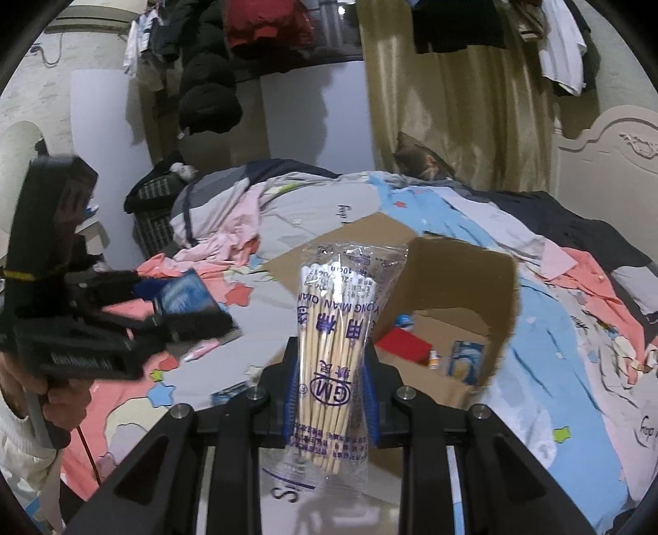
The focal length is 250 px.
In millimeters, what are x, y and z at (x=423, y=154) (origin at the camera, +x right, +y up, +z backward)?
(444, 597, -1027)

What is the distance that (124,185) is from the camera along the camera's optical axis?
1011 mm

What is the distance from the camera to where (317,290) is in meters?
0.119

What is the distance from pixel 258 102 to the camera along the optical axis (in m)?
1.188

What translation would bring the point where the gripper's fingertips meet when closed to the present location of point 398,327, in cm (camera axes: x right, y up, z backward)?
(10.6, -3.6, -25.0)

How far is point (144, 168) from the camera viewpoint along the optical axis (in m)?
1.157

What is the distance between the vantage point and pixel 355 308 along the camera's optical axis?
0.111 m

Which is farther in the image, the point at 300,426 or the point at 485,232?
the point at 485,232

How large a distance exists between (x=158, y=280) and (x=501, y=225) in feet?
2.464

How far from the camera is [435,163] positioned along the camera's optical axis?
3.373 feet

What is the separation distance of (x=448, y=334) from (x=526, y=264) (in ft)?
1.217

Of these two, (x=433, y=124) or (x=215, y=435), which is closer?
(x=215, y=435)

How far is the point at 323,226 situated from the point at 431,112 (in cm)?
108.7

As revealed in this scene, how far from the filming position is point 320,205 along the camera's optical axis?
675 millimetres

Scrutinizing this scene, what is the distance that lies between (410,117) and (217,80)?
1.010 meters

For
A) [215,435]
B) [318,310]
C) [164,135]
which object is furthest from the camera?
[164,135]

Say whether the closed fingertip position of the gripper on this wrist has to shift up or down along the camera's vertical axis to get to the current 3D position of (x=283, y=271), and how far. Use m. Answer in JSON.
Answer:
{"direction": "up", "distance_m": 0.046}

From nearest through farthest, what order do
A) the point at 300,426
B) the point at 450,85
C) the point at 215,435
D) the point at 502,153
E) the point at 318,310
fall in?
the point at 215,435 < the point at 300,426 < the point at 318,310 < the point at 450,85 < the point at 502,153

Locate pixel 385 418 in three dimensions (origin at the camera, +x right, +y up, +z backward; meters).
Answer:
(0.017, -0.043, -0.070)

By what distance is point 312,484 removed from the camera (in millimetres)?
213

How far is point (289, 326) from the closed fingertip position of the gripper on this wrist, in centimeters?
33.6

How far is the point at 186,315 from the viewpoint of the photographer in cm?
12.1

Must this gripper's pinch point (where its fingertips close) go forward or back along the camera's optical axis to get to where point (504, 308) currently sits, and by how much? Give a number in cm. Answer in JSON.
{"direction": "forward", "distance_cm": 15.9}

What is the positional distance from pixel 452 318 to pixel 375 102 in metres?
1.240

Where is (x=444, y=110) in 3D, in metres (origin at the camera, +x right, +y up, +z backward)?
(0.643, 0.956, -1.067)

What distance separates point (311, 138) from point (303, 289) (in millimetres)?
1437

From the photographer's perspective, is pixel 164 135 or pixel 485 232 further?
pixel 164 135
